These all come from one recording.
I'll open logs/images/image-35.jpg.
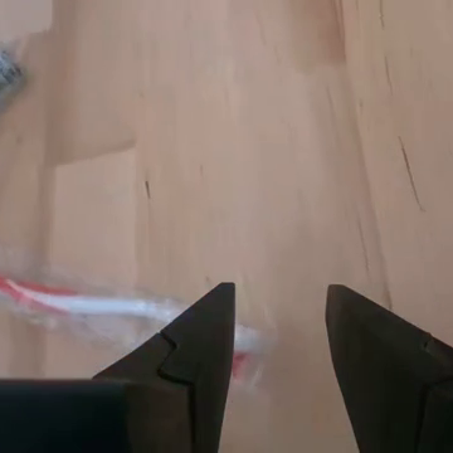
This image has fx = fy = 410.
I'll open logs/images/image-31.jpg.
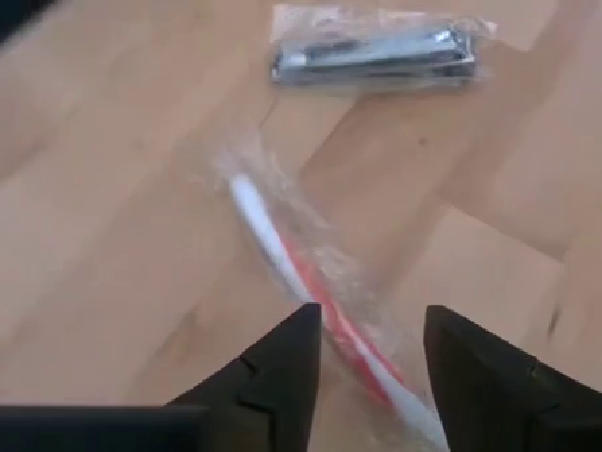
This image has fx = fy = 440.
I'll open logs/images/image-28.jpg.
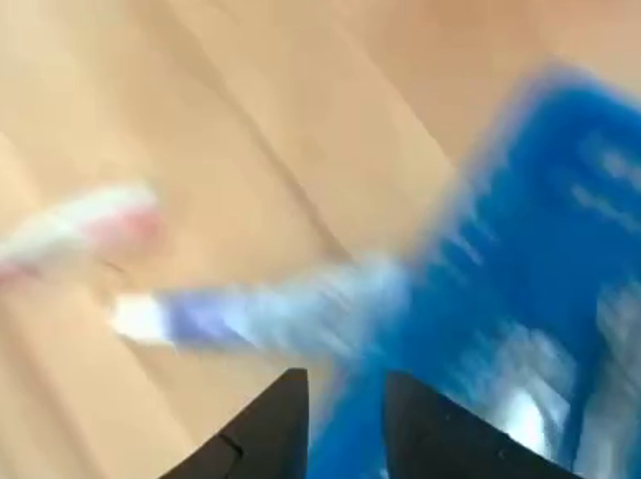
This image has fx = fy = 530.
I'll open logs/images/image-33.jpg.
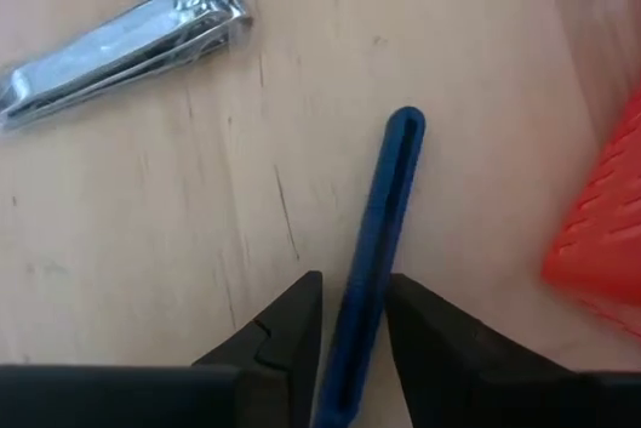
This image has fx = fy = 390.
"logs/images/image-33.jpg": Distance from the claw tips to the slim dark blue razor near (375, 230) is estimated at 17 mm.
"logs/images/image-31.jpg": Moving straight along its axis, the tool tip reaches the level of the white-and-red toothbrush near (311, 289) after 28 mm.
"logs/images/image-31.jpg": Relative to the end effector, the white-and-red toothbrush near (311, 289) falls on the left.
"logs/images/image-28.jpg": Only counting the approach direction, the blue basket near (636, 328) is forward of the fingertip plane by 47 mm.
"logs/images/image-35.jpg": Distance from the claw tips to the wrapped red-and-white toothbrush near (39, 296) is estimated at 108 mm.
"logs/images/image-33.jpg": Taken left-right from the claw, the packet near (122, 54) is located 66 mm left.
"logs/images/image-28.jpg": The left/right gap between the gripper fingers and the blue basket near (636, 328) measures 87 mm right.
